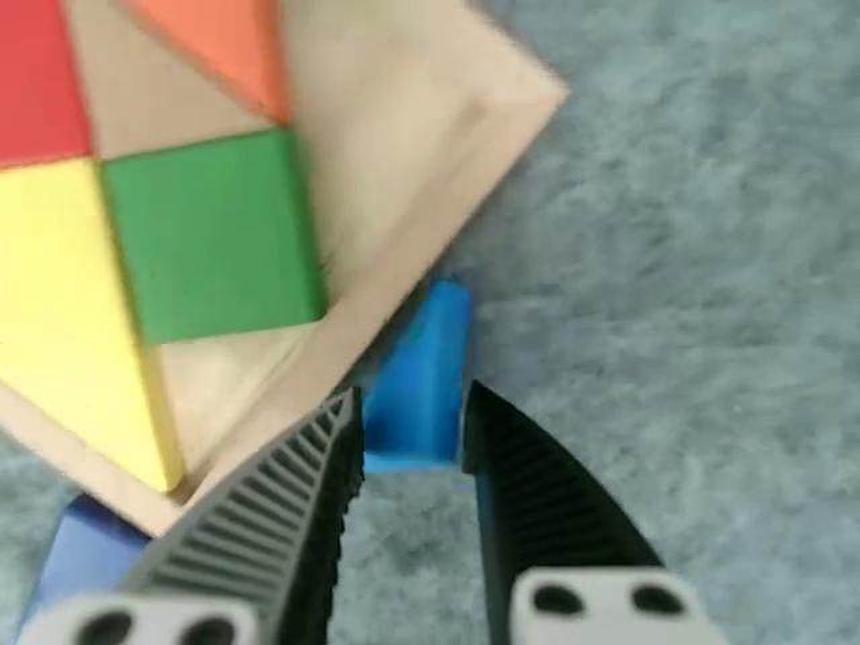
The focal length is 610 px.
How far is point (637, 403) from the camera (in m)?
0.13
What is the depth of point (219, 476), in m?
0.14
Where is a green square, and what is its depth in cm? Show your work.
Pixel: (212, 221)
Endpoints: (124, 257), (311, 221)
Span in pixels = sqrt((311 - 124)**2 + (257 - 221)**2) = 190 px
Actual span ~ 3.8 cm
Distance from the camera = focal length * actual span / span in pixels = 610 * 3.8 / 190 = 12.2 cm
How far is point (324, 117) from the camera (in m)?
0.12
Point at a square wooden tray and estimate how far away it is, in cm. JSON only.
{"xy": [419, 101], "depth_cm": 11.4}
